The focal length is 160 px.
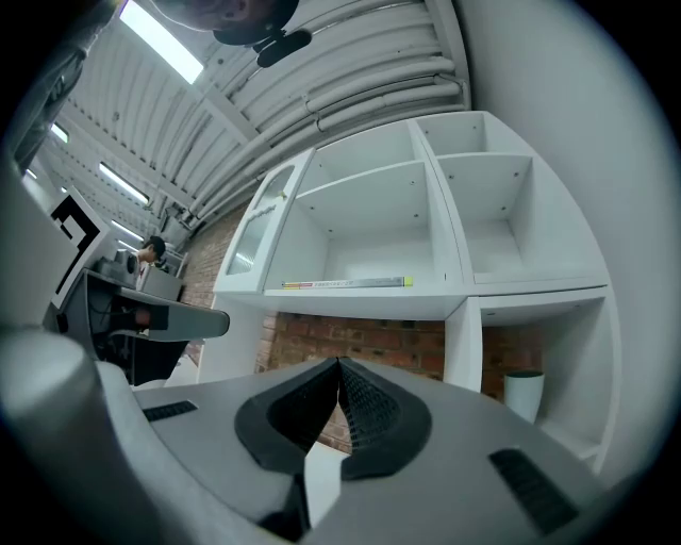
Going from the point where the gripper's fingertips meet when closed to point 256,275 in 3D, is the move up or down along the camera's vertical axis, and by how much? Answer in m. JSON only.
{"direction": "up", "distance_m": 0.053}

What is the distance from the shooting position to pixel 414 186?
1.230 feet

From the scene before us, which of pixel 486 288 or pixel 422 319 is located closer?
pixel 486 288

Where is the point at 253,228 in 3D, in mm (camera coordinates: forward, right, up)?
(517, -314, 168)

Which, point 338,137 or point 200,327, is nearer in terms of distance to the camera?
point 200,327

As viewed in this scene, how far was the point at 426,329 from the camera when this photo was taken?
0.44 metres

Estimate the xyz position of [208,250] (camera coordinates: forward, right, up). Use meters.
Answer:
(1.658, -1.686, 0.310)

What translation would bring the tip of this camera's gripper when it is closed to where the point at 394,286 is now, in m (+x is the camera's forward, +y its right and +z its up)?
(0.126, 0.086, 0.035)

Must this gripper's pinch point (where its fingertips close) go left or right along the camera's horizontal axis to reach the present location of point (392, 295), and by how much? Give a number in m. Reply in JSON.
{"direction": "right", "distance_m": 0.081}

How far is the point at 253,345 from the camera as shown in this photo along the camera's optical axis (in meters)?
0.60

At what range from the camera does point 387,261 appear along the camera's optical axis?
52.0 cm

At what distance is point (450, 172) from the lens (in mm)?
308

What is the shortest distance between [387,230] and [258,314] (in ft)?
2.09

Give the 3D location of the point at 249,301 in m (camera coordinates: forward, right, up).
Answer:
(0.529, -0.335, -0.097)

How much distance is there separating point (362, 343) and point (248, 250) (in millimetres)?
486

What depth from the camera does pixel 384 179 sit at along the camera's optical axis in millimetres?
374

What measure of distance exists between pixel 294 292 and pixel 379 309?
0.18 m

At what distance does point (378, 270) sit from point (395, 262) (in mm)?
63

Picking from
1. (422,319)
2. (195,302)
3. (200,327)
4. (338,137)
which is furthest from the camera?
(195,302)

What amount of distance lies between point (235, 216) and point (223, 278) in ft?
5.20

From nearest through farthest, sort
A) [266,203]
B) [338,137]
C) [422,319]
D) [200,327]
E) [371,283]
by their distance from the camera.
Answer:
[200,327]
[371,283]
[422,319]
[266,203]
[338,137]

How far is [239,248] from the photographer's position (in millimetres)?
510

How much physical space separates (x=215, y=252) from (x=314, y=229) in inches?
62.76

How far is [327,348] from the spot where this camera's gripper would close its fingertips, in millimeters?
510

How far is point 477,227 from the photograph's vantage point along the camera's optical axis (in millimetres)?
412

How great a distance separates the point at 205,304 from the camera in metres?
1.16

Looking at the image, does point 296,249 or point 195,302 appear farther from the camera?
point 195,302
